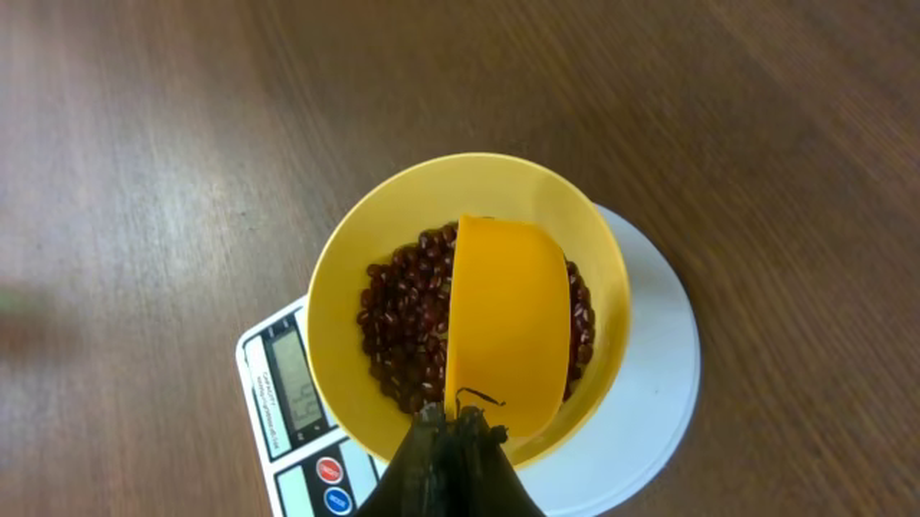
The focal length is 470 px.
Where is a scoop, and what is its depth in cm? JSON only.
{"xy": [506, 312], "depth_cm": 11.0}
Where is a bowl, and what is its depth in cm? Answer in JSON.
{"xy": [338, 280], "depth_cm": 19.4}
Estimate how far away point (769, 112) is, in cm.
24.8
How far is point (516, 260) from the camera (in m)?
0.117
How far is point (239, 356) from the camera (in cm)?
26.2
